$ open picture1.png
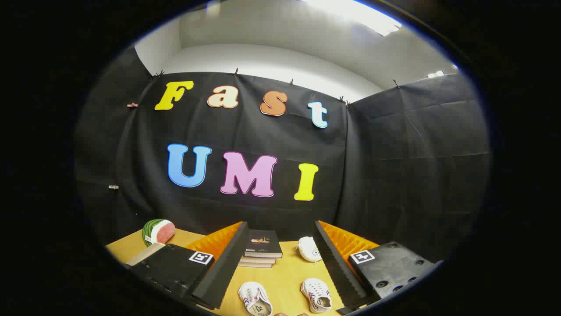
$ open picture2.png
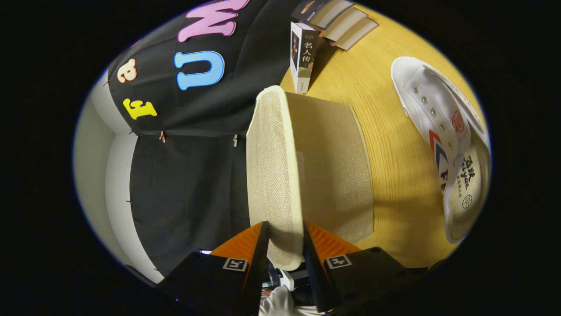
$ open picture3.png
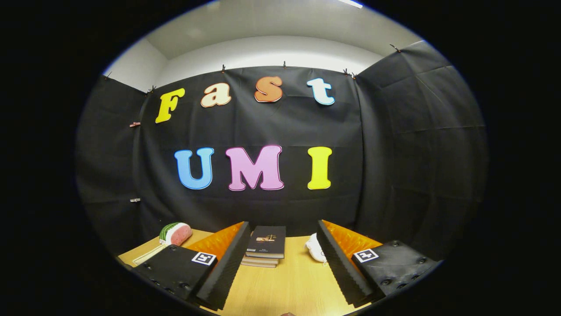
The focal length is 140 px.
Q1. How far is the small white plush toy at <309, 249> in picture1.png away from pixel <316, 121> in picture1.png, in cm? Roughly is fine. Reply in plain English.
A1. Around 107 cm, point to point.

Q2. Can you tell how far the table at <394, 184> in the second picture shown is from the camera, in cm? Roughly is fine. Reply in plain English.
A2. 17 cm.

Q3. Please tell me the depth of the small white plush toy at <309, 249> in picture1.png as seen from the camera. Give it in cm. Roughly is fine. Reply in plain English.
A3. The depth is 57 cm.

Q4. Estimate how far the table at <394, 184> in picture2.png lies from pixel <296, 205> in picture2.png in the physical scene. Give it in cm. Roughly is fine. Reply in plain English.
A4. About 17 cm, straight-line.

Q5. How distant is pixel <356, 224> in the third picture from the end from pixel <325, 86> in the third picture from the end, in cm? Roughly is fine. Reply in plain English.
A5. I get 157 cm.

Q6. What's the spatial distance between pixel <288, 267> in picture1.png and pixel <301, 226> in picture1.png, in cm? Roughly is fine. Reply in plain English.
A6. Just about 51 cm.

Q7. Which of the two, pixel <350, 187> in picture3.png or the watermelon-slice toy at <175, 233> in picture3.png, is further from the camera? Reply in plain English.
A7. Pixel <350, 187> in picture3.png is the farther one.

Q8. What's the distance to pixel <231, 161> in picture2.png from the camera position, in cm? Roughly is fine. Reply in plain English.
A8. That's 106 cm.

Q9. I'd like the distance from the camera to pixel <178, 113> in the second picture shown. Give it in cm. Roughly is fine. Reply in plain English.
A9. About 80 cm.

